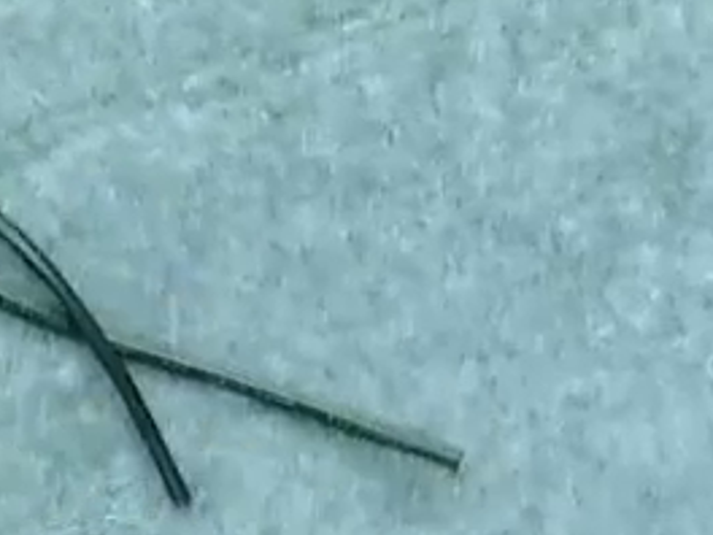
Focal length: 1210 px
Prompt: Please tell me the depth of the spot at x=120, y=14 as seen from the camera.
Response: The camera is 28.9 cm from the spot at x=120, y=14.

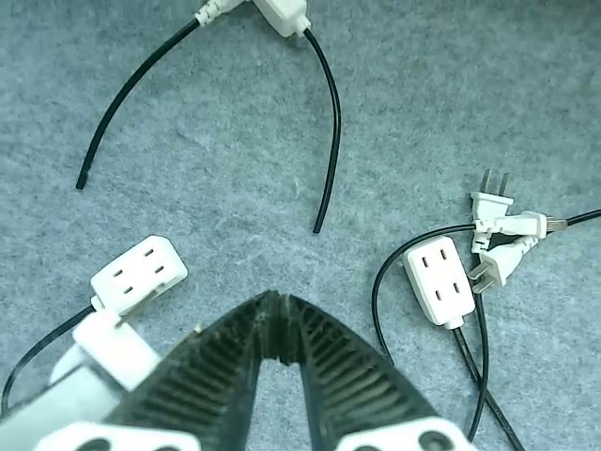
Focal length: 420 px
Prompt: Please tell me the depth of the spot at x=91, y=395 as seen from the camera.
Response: The camera is 15.3 cm from the spot at x=91, y=395.

